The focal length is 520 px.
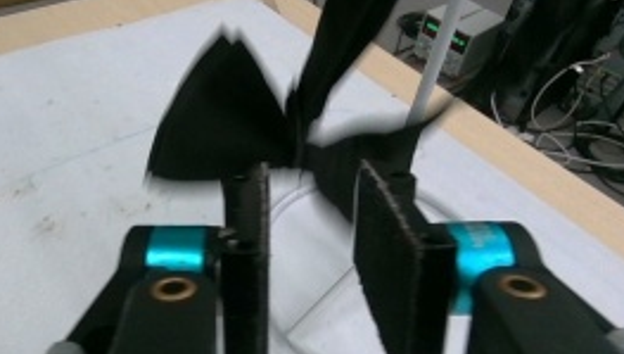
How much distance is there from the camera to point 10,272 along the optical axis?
0.247 meters

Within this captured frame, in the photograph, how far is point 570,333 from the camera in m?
0.061

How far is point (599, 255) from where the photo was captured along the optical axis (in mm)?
321

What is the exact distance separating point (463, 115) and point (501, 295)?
37.2 cm

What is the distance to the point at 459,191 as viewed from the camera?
0.343m

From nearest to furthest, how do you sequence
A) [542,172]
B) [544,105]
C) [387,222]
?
[387,222] < [542,172] < [544,105]

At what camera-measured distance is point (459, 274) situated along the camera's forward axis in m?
0.079

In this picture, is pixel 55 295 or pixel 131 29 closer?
pixel 55 295

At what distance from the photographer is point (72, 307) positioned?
0.239m

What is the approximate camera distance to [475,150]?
1.267 feet

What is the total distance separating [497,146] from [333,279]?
0.192 m

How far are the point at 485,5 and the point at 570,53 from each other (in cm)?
77.6

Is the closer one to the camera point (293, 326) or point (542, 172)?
point (293, 326)

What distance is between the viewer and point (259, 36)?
0.446m

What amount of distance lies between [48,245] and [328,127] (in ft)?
0.652

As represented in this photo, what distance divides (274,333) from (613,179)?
1458 millimetres

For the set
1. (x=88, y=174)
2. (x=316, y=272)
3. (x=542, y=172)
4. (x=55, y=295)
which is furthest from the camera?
(x=542, y=172)

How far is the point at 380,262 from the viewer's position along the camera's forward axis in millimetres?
93

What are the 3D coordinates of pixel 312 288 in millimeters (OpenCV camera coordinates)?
(-1, 59, 271)

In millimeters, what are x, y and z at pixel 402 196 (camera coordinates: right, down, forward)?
(15, 3, 91)

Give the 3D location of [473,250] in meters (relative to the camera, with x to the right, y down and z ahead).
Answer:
(0.024, 0.011, 0.081)

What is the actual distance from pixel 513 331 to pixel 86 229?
0.259m

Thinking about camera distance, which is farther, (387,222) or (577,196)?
(577,196)
